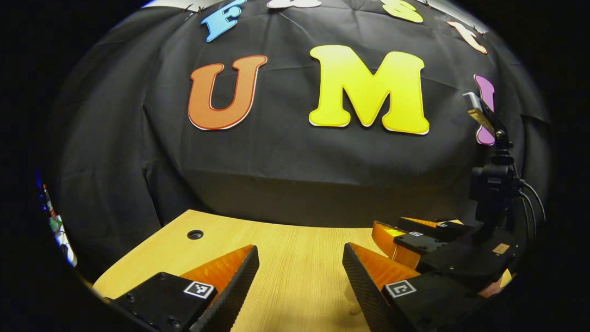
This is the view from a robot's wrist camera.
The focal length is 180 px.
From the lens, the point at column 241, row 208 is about 50.6 centimetres away.
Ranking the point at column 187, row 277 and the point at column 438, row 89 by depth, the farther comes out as the point at column 438, row 89.
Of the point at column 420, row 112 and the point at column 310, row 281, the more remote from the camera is the point at column 420, row 112.
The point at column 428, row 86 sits 35.1 centimetres from the camera.
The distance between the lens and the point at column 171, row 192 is 50.9 centimetres.
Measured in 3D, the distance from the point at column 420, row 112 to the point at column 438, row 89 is 13.4 centimetres.
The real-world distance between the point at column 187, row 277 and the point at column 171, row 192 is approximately 57.8 centimetres.
